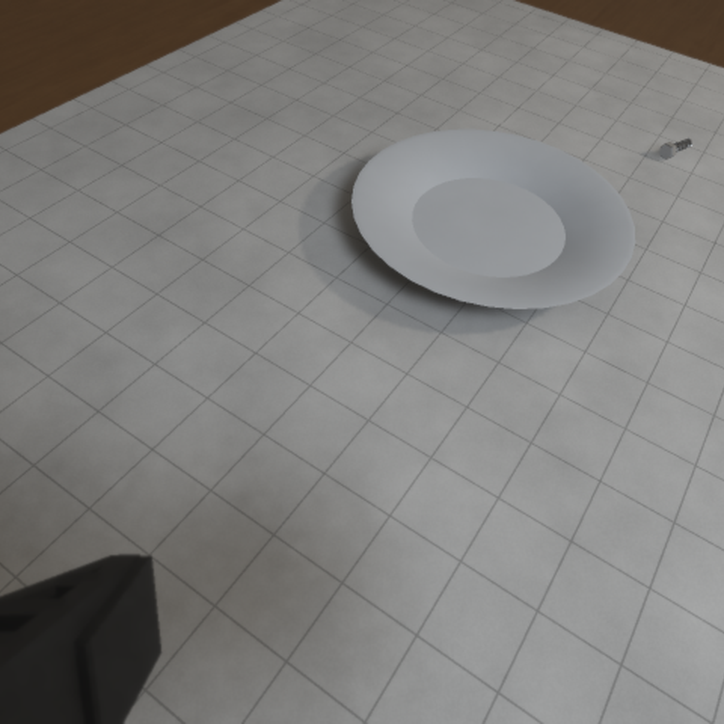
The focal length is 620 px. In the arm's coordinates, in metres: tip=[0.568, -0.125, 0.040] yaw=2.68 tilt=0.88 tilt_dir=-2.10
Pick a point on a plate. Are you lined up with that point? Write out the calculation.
Plate: at (493, 219)
Where the gripper would land, going straight down: (393, 722)
Offset right in the picture ≈ 0.060 m
Offset up in the picture ≈ 0.243 m
Picture right, in the arm's axes = (cos(yaw), sin(yaw)) = (cos(2.68), sin(2.68)) = (-0.895, 0.445)
Picture up, in the arm's axes = (-sin(yaw), cos(yaw)) = (-0.445, -0.895)
Move = offset right · picture right + offset up · picture up = 0.060 · (-0.895, 0.445) + 0.243 · (-0.445, -0.895) = (-0.162, -0.191) m
Goal = tip + move = (0.568, -0.125) + (-0.162, -0.191) = (0.406, -0.316) m
Length of the move = √((-0.162)² + (-0.191)²) = 0.250 m
Lined up (within 0.02 m)? 0.250 ≥ 0.02, so no
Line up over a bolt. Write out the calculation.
Bolt: at (671, 150)
Where the gripper would land, going straight down: (393, 722)
Offset right in the picture ≈ 0.184 m
Offset up in the picture ≈ 0.318 m
Picture right, in the arm's axes = (cos(yaw), sin(yaw)) = (cos(2.68), sin(2.68)) = (-0.895, 0.445)
Picture up, in the arm's axes = (-sin(yaw), cos(yaw)) = (-0.445, -0.895)
Move = offset right · picture right + offset up · picture up = 0.184 · (-0.895, 0.445) + 0.318 · (-0.445, -0.895) = (-0.306, -0.203) m
Goal = tip + move = (0.568, -0.125) + (-0.306, -0.203) = (0.262, -0.328) m
Length of the move = √((-0.306)² + (-0.203)²) = 0.367 m
Lined up before moving (within 0.02 m)? 0.367 ≥ 0.02, so no
